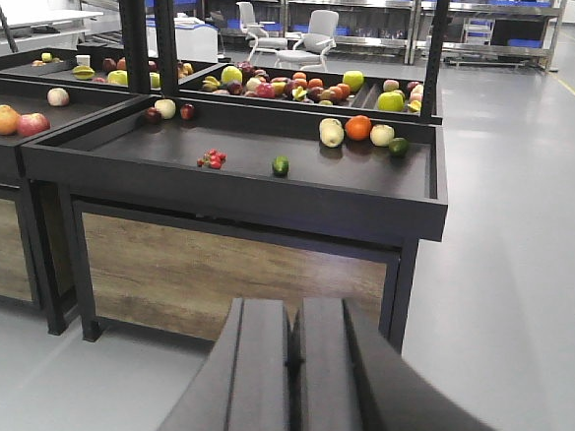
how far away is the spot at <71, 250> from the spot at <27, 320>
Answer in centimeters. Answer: About 45.4 cm, straight-line.
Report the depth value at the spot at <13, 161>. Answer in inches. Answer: The camera is 53.3 in from the spot at <13, 161>.
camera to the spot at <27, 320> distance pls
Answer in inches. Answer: 70.4 in, roughly.
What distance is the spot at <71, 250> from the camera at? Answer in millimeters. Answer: The depth is 1537 mm.
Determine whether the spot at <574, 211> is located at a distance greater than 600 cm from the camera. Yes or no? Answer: no
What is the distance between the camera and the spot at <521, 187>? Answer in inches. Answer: About 122.1 in.
